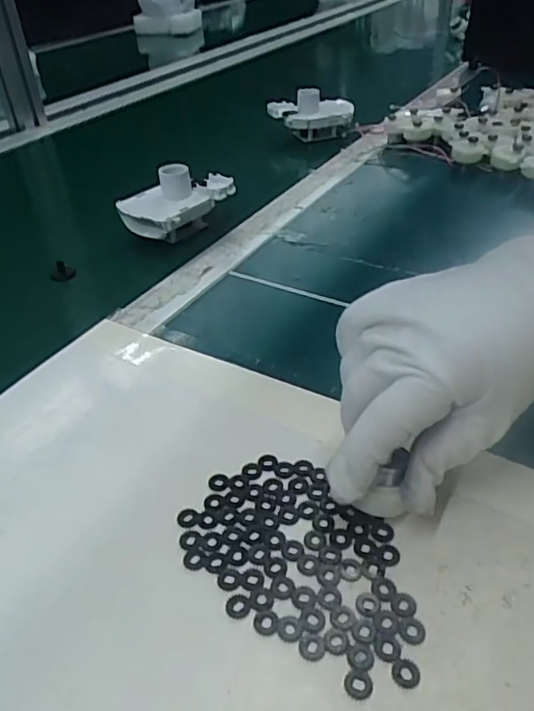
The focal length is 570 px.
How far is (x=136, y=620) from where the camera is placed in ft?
0.802

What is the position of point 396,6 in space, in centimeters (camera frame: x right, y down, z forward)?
(34.5, -92.9, 150.2)

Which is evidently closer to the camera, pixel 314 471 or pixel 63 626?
pixel 63 626

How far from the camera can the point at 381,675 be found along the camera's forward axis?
220mm

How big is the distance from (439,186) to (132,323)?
0.348 meters

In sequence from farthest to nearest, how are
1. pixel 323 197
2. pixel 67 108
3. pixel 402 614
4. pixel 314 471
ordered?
1. pixel 67 108
2. pixel 323 197
3. pixel 314 471
4. pixel 402 614

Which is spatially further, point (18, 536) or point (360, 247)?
point (360, 247)

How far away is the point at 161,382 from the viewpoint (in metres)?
0.364

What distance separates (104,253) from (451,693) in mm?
816

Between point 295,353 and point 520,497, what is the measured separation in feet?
0.534

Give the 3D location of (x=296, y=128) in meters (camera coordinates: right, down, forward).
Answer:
(0.036, -0.275, 0.686)

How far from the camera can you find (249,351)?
0.382 meters

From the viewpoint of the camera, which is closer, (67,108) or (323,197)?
(323,197)

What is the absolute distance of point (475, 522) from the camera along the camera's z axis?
10.67 inches

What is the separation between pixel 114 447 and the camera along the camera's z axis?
1.066 feet

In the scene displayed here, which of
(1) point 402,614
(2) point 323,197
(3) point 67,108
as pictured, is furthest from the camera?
(3) point 67,108

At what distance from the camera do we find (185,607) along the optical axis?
246 millimetres

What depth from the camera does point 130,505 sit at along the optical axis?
291 mm

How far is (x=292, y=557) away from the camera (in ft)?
0.855

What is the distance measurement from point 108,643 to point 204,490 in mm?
82

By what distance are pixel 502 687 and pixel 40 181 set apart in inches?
32.68

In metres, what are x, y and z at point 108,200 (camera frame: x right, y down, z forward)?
(-0.236, -0.231, 0.842)

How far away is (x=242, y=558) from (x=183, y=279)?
25.3 centimetres
